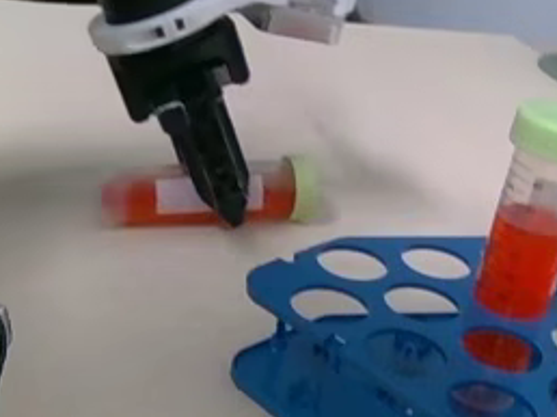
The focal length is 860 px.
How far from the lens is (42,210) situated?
423mm

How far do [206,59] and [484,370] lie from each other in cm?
19.3

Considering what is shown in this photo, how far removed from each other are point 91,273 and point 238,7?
5.30 inches

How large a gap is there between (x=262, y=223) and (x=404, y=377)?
7.17 inches

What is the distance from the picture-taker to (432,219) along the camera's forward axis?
18.72 inches

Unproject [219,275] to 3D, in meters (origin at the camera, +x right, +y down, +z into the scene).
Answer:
(-0.027, 0.030, 0.389)

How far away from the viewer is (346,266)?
1.194 feet

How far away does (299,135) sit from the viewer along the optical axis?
0.568 m

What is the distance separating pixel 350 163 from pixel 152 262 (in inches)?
7.24

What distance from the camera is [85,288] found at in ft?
1.195

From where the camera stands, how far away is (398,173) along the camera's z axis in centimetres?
53.0

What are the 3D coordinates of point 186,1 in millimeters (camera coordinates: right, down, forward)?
(-40, -90, 379)

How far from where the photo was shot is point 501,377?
273 mm

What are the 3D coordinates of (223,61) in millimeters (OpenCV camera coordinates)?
(-25, -66, 395)

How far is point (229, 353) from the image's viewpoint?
0.337 m

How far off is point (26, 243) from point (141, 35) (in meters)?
0.109

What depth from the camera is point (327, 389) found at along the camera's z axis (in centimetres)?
28.1
